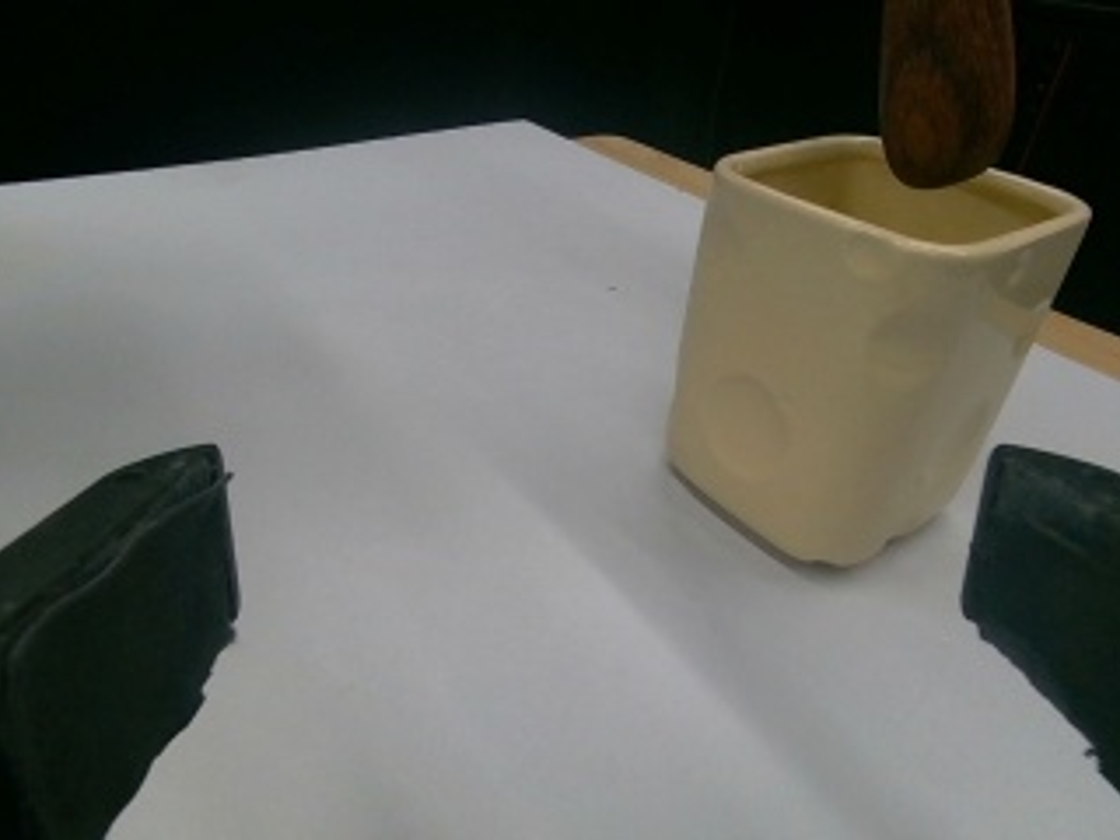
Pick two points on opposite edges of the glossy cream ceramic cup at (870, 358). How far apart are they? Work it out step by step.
True span ≈ 9.6 cm
Endpoints: (688, 310), (1006, 394)
Span in pixels = sqrt((1006 - 688)^2 + (394 - 310)^2) = 329 px
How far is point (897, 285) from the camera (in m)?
0.179
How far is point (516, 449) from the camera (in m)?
0.283
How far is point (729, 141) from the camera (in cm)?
145.6
